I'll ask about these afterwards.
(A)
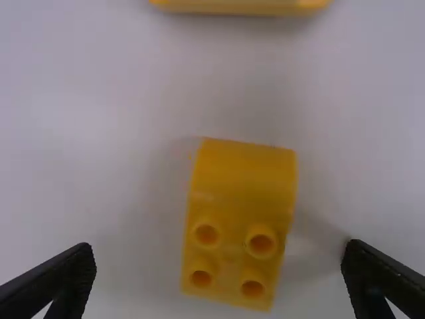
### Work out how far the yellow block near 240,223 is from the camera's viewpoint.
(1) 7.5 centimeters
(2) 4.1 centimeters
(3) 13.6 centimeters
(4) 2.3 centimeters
(1)

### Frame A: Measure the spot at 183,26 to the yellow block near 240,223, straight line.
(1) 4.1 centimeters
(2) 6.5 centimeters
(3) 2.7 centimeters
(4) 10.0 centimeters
(2)

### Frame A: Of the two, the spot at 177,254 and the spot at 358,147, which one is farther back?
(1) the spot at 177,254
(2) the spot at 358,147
(1)

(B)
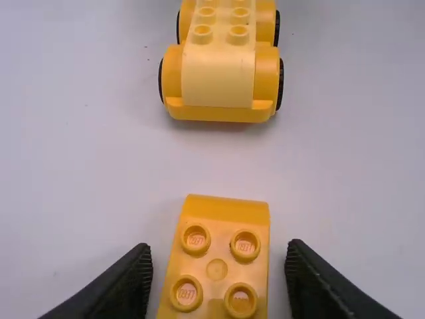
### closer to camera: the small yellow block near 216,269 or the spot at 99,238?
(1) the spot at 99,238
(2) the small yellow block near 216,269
(2)

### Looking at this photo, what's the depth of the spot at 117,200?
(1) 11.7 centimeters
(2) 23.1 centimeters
(1)

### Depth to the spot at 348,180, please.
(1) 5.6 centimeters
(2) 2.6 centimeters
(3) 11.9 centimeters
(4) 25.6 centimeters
(3)

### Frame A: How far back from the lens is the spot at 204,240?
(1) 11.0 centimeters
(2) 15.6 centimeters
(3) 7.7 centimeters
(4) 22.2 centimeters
(3)

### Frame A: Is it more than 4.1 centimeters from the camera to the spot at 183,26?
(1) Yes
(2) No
(1)

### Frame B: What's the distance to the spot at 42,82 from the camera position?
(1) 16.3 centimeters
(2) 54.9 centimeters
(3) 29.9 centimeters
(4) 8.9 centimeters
(1)

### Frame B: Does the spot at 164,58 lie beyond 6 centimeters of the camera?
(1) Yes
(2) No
(1)

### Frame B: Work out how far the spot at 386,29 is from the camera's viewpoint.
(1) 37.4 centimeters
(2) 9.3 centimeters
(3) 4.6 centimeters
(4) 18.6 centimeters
(4)

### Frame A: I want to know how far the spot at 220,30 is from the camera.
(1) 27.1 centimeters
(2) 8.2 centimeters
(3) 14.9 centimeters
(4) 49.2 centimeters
(2)

